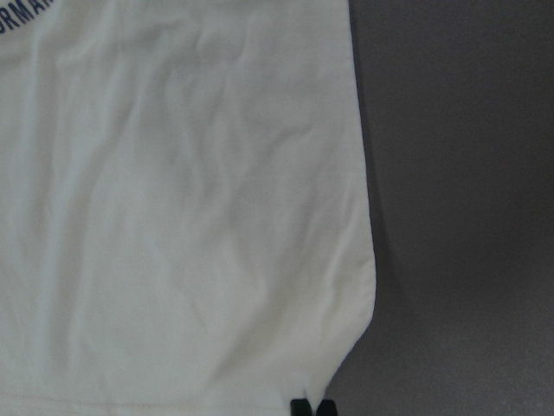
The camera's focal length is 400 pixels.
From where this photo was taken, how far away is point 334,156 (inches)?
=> 6.9
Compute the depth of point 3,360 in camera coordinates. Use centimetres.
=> 24.5
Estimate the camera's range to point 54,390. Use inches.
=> 9.5
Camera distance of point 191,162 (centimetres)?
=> 19.3
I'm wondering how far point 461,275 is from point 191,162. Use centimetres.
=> 13.3
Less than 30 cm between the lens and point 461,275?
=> Yes.
